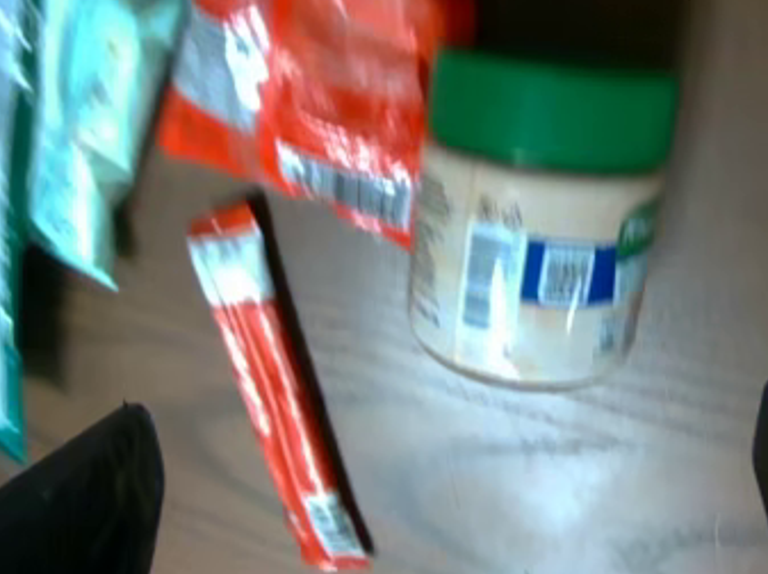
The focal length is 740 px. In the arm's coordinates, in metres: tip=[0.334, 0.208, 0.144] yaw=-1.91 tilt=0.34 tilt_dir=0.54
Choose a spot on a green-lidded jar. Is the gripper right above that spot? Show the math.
Green-lidded jar: at (538, 226)
Spot straight below the gripper: (538, 259)
Gap right in the picture ≈ 0.000 m
Gap up in the picture ≈ 0.007 m
Picture right, in the arm's axes = (cos(yaw), sin(yaw)) = (cos(-1.91), sin(-1.91)) = (-0.333, -0.943)
Picture up, in the arm's axes = (-sin(yaw), cos(yaw)) = (0.943, -0.333)
Move = gap right × picture right + gap up × picture up = 0.000 × (-0.333, -0.943) + 0.007 × (0.943, -0.333) = (0.007, -0.002) m
New position = tip + move = (0.334, 0.208) + (0.007, -0.002) = (0.341, 0.206) m
Distance to move = √(0.007² + (-0.002)²) = 0.007 m
Lined up (within 0.02 m)? 0.007 < 0.02, so yes
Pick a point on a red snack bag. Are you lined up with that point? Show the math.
Red snack bag: at (336, 10)
Spot straight below the gripper: (538, 259)
Gap right in the picture ≈ -0.062 m
Gap up in the picture ≈ 0.059 m
Picture right, in the arm's axes = (cos(yaw), sin(yaw)) = (cos(-1.91), sin(-1.91)) = (-0.333, -0.943)
Picture up, in the arm's axes = (-sin(yaw), cos(yaw)) = (0.943, -0.333)
Move = gap right × picture right + gap up × picture up = -0.062 × (-0.333, -0.943) + 0.059 × (0.943, -0.333) = (0.076, 0.039) m
New position = tip + move = (0.334, 0.208) + (0.076, 0.039) = (0.410, 0.247) m
Distance to move = √(0.076² + 0.039²) = 0.085 m
Lined up (within 0.02 m)? 0.085 ≥ 0.02, so no
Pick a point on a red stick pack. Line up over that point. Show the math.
Red stick pack: at (276, 383)
Spot straight below the gripper: (538, 259)
Gap right in the picture ≈ -0.105 m
Gap up in the picture ≈ -0.077 m
Picture right, in the arm's axes = (cos(yaw), sin(yaw)) = (cos(-1.91), sin(-1.91)) = (-0.333, -0.943)
Picture up, in the arm's axes = (-sin(yaw), cos(yaw)) = (0.943, -0.333)
Move = gap right × picture right + gap up × picture up = -0.105 × (-0.333, -0.943) + (-0.077) × (0.943, -0.333) = (-0.038, 0.125) m
New position = tip + move = (0.334, 0.208) + (-0.038, 0.125) = (0.296, 0.333) m
Distance to move = √((-0.038)² + 0.125²) = 0.131 m
Lined up before moving (within 0.02 m)? 0.131 ≥ 0.02, so no
